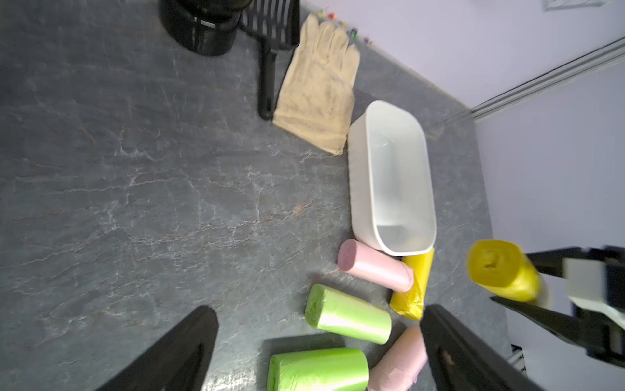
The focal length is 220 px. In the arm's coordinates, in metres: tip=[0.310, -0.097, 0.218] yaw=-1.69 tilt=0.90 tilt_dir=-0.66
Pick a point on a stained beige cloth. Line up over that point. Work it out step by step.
Stained beige cloth: pixel (315, 99)
Going straight down, the gripper lands at: (221, 279)
Offset right in the picture ≈ 0.124 m
Offset up in the picture ≈ 0.271 m
Picture right, in the arm's axes = (cos(yaw), sin(yaw)) = (cos(-1.69), sin(-1.69)) = (-0.119, -0.993)
Picture up, in the arm's axes = (-sin(yaw), cos(yaw)) = (0.993, -0.119)
Move = offset right × picture right + offset up × picture up = 0.124 × (-0.119, -0.993) + 0.271 × (0.993, -0.119) = (0.254, -0.155) m
New position = tip + move = (0.310, -0.097) + (0.254, -0.155) = (0.564, -0.252) m
Length of the move = √(0.254² + (-0.155)²) = 0.298 m
Lined up already (within 0.02 m)? 0.298 ≥ 0.02, so no
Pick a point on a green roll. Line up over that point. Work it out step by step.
Green roll: pixel (337, 312)
Going straight down, the gripper lands at: (221, 279)
Offset right in the picture ≈ 0.141 m
Offset up in the picture ≈ -0.043 m
Picture right, in the arm's axes = (cos(yaw), sin(yaw)) = (cos(-1.69), sin(-1.69)) = (-0.119, -0.993)
Picture up, in the arm's axes = (-sin(yaw), cos(yaw)) = (0.993, -0.119)
Move = offset right × picture right + offset up × picture up = 0.141 × (-0.119, -0.993) + (-0.043) × (0.993, -0.119) = (-0.059, -0.135) m
New position = tip + move = (0.310, -0.097) + (-0.059, -0.135) = (0.251, -0.232) m
Length of the move = √((-0.059)² + (-0.135)²) = 0.147 m
Lined up already (within 0.02 m)? 0.147 ≥ 0.02, so no
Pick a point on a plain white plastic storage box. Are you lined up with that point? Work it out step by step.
Plain white plastic storage box: pixel (394, 217)
Going straight down, the gripper lands at: (221, 279)
Offset right in the picture ≈ 0.315 m
Offset up in the picture ≈ 0.095 m
Picture right, in the arm's axes = (cos(yaw), sin(yaw)) = (cos(-1.69), sin(-1.69)) = (-0.119, -0.993)
Picture up, in the arm's axes = (-sin(yaw), cos(yaw)) = (0.993, -0.119)
Move = offset right × picture right + offset up × picture up = 0.315 × (-0.119, -0.993) + 0.095 × (0.993, -0.119) = (0.057, -0.324) m
New position = tip + move = (0.310, -0.097) + (0.057, -0.324) = (0.367, -0.421) m
Length of the move = √(0.057² + (-0.324)²) = 0.329 m
Lined up (within 0.02 m)? 0.329 ≥ 0.02, so no
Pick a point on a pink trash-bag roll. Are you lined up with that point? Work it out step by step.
Pink trash-bag roll: pixel (361, 261)
Going straight down, the gripper lands at: (221, 279)
Offset right in the picture ≈ 0.183 m
Offset up in the picture ≈ 0.018 m
Picture right, in the arm's axes = (cos(yaw), sin(yaw)) = (cos(-1.69), sin(-1.69)) = (-0.119, -0.993)
Picture up, in the arm's axes = (-sin(yaw), cos(yaw)) = (0.993, -0.119)
Move = offset right × picture right + offset up × picture up = 0.183 × (-0.119, -0.993) + 0.018 × (0.993, -0.119) = (-0.004, -0.184) m
New position = tip + move = (0.310, -0.097) + (-0.004, -0.184) = (0.306, -0.281) m
Length of the move = √((-0.004)² + (-0.184)²) = 0.184 m
Lined up (within 0.02 m)? 0.184 ≥ 0.02, so no
